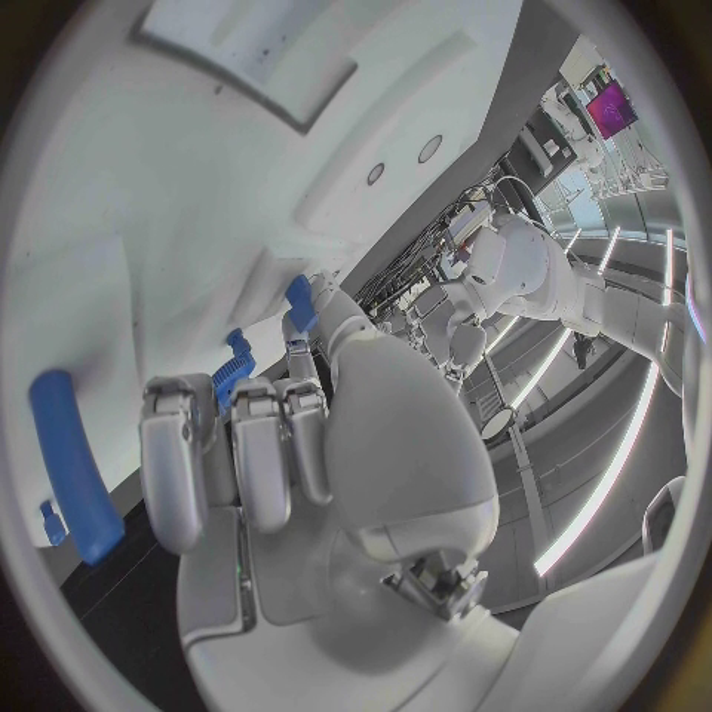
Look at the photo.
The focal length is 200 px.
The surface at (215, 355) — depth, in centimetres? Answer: Maybe 13 cm.
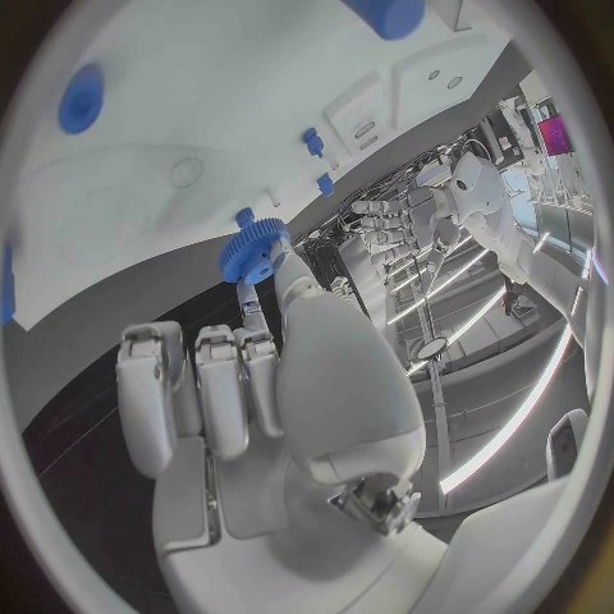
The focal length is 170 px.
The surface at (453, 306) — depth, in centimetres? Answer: Maybe 339 cm.
